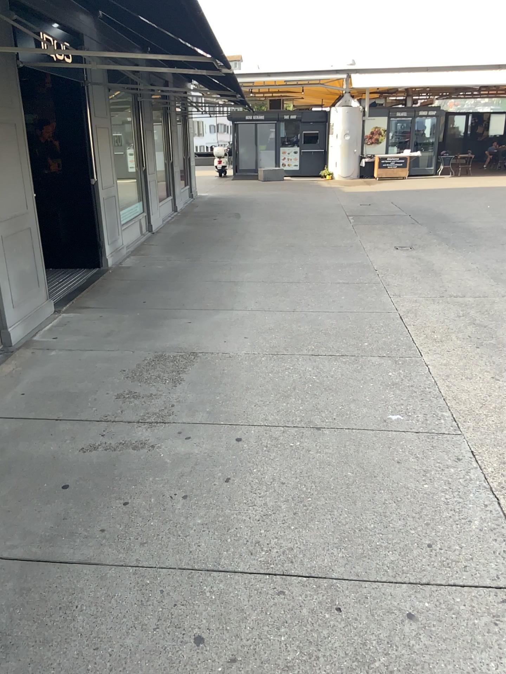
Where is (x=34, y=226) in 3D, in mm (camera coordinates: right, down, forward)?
(-1871, -887, 4832)

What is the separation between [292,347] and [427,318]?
55.0 inches

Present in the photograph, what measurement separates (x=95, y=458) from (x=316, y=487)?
1.14 metres

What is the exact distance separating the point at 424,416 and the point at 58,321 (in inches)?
128

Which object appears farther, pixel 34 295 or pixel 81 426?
pixel 34 295

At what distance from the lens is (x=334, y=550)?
2.22m

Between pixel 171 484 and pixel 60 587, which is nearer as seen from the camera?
pixel 60 587

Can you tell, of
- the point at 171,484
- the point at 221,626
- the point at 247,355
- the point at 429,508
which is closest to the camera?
the point at 221,626

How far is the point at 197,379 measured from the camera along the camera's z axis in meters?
3.85

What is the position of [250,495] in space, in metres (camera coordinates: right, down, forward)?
(-0.01, 0.76, 2.58)

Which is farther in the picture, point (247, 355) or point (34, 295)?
point (34, 295)

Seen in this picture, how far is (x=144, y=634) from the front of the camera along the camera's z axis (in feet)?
6.08

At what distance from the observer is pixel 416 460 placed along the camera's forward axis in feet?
9.34

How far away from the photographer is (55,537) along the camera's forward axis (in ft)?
7.59

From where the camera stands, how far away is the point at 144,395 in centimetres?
363

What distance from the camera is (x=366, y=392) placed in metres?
3.63

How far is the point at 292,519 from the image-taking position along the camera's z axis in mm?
2418

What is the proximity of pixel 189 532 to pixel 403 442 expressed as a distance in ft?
4.26

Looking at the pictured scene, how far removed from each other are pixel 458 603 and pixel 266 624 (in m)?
0.68

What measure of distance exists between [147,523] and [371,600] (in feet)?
3.15

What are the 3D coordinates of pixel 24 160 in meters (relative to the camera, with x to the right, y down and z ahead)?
(-1.91, -1.41, 4.70)

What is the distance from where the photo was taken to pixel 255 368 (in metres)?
4.01

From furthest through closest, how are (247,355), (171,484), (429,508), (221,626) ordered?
(247,355) > (171,484) > (429,508) > (221,626)
